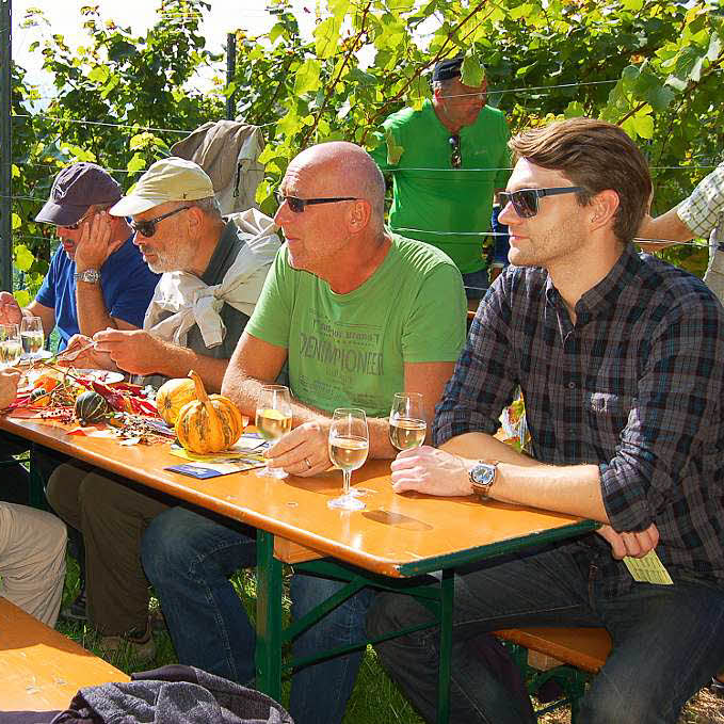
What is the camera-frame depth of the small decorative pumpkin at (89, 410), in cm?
306.1
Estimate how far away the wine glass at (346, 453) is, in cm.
222.1
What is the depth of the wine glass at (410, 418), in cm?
240.4
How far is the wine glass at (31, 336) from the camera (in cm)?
372.9
